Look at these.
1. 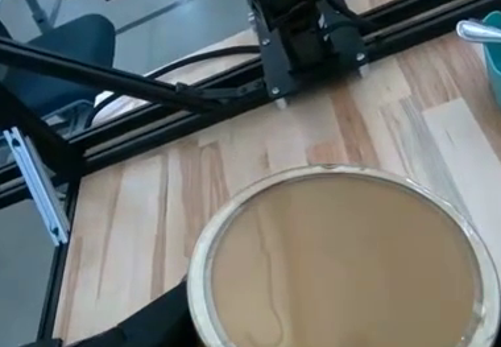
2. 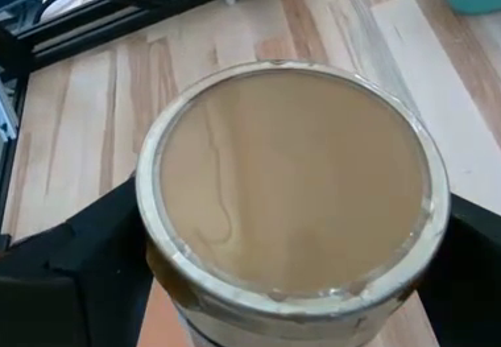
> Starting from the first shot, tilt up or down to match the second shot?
down
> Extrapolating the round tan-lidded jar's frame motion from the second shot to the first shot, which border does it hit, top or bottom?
bottom
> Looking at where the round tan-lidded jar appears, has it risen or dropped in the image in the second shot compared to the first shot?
risen
